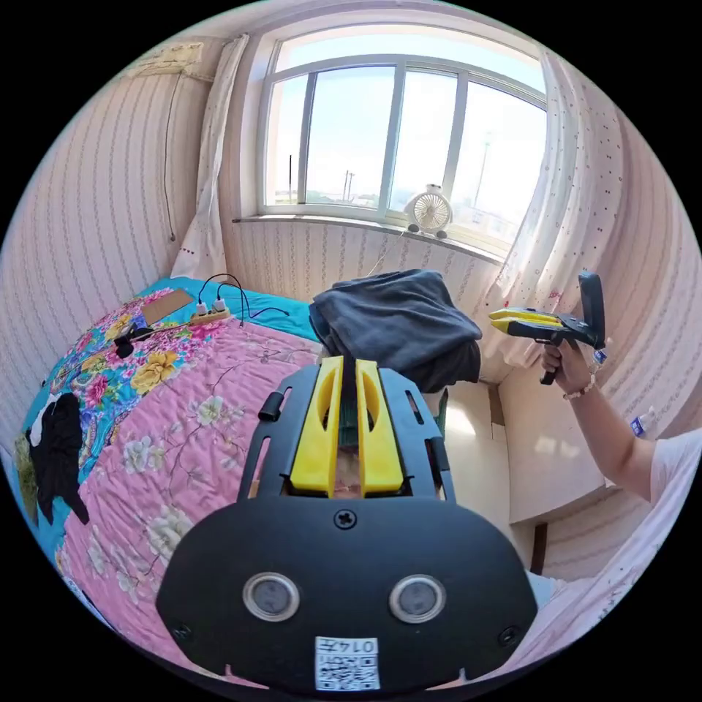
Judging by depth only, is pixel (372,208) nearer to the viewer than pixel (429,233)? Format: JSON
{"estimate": false}
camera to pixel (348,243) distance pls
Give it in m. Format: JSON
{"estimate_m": 1.37}
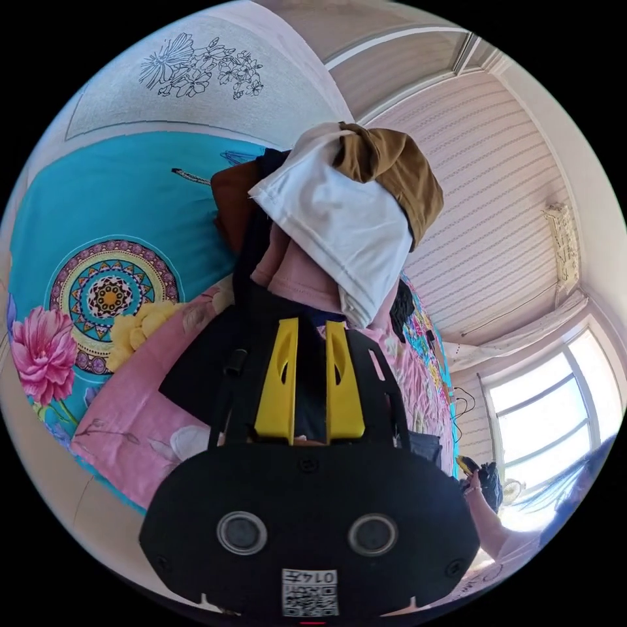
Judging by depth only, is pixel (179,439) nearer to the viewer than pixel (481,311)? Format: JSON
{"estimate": true}
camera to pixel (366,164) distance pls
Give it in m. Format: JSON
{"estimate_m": 0.18}
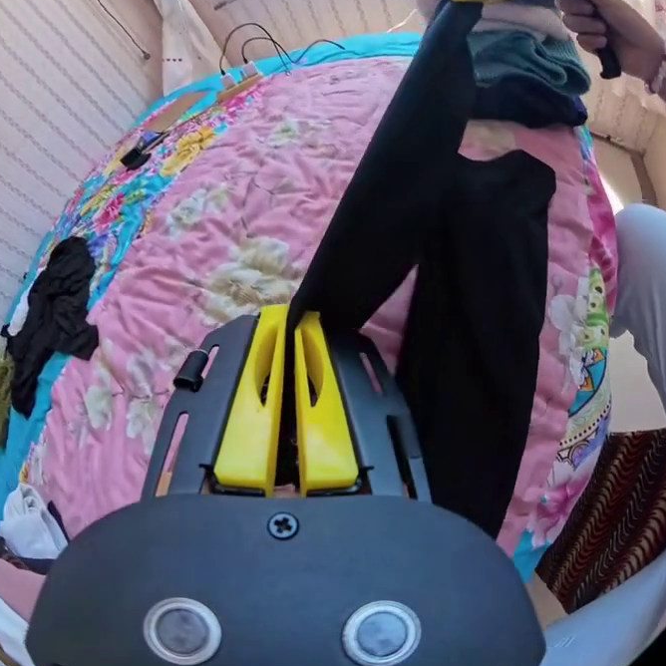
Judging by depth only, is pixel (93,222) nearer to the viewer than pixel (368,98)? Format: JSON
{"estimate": false}
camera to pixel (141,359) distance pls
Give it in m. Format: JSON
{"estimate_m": 0.46}
